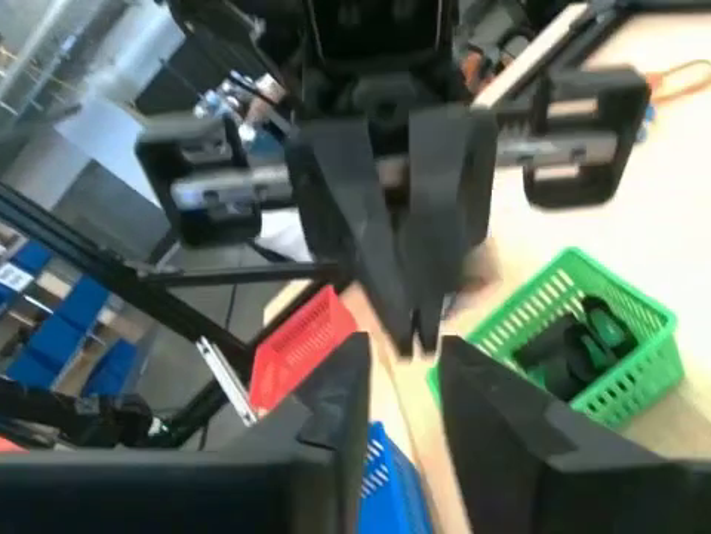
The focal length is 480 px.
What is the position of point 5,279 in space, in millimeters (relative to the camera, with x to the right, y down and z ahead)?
(-2509, 90, 3436)

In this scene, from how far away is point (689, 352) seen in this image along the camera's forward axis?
298 mm

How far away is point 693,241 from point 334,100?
30.7cm

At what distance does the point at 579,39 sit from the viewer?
2.046 feet

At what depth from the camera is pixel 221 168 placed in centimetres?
18.9

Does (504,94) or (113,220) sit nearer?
(504,94)

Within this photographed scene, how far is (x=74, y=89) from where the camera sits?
420.3 cm

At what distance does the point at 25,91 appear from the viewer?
410.6cm

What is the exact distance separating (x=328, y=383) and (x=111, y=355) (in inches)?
171.09

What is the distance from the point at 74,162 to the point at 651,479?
5.25 metres

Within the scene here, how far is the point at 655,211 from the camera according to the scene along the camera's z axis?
385mm

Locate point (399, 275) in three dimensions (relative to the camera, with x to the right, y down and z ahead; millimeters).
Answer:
(13, 2, 137)

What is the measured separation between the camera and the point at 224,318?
3.86m

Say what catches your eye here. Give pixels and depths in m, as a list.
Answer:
- green basket (573, 344): 0.329 m

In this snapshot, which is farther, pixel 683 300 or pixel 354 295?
pixel 354 295

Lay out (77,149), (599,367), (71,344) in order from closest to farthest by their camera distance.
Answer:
(599,367) → (71,344) → (77,149)

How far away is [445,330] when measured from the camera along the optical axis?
492mm

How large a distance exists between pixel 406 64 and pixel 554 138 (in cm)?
6.2
